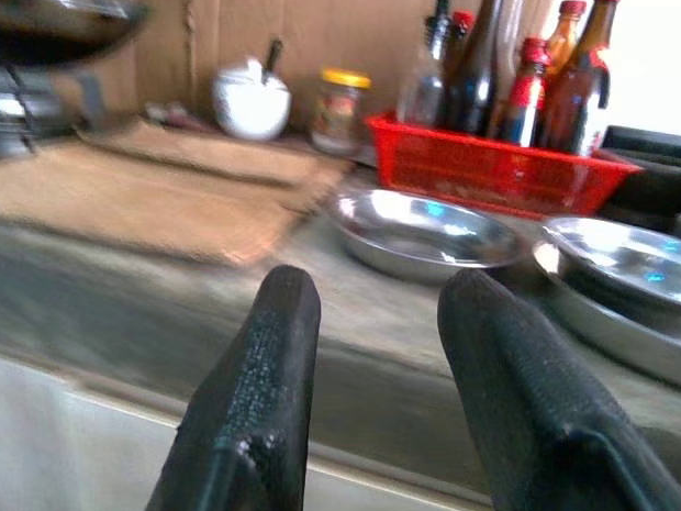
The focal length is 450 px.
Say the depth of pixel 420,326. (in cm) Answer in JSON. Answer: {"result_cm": 26.7}
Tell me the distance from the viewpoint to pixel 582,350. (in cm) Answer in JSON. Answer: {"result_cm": 27.0}
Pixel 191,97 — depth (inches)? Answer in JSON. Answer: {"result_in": 31.0}
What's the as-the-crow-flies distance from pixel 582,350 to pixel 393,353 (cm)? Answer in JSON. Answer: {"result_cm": 12.1}
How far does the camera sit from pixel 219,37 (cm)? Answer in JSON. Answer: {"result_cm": 73.7}
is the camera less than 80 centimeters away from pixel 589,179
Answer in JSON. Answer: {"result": true}
